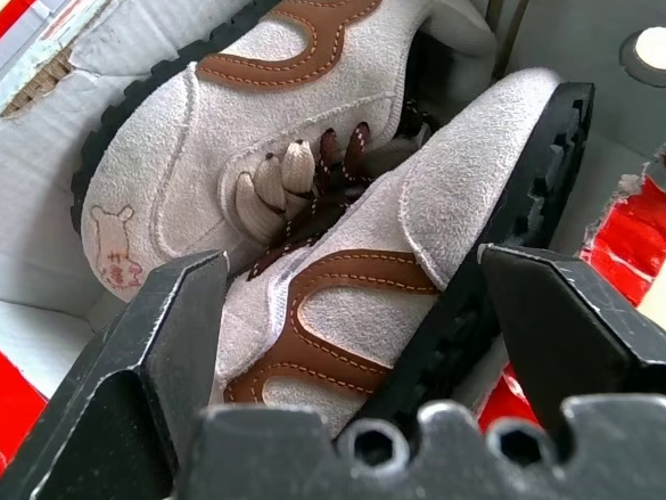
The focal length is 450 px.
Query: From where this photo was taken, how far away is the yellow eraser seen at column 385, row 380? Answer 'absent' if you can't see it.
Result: absent
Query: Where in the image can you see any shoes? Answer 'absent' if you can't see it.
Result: column 303, row 201
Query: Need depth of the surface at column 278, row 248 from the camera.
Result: 15.1 centimeters
